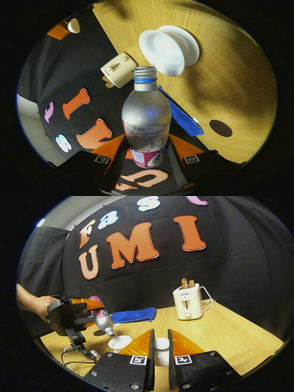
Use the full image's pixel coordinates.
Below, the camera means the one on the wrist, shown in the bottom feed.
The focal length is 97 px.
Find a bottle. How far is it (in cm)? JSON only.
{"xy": [103, 320], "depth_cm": 24.4}
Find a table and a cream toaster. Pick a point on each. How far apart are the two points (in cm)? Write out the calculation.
Table: pixel (232, 336), depth ≈ 18.9 cm
Cream toaster: pixel (187, 301), depth ≈ 38.6 cm
Difference in the image plane ≈ 14.0 cm
Depth difference = 38.6 - 18.9 = 19.7 cm
Total distance = √(difference in the image plane² + depth difference²) = √(14.0² + 19.7²) = 24.2 cm
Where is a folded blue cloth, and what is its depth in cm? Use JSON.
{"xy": [133, 315], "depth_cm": 56.4}
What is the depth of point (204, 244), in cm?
49.2
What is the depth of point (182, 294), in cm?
39.3
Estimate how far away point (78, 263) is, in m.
0.693
